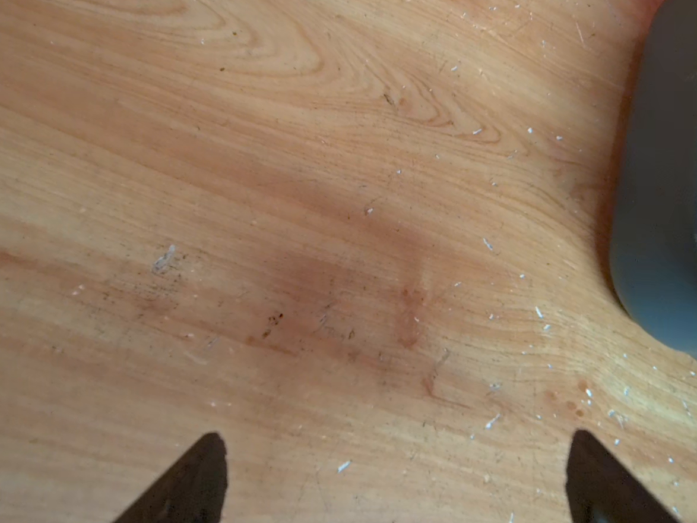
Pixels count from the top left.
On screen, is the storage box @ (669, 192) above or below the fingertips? above
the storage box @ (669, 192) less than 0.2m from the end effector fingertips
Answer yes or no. yes
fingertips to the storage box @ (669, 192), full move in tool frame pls 0.113m right / 0.025m up / 0.091m forward
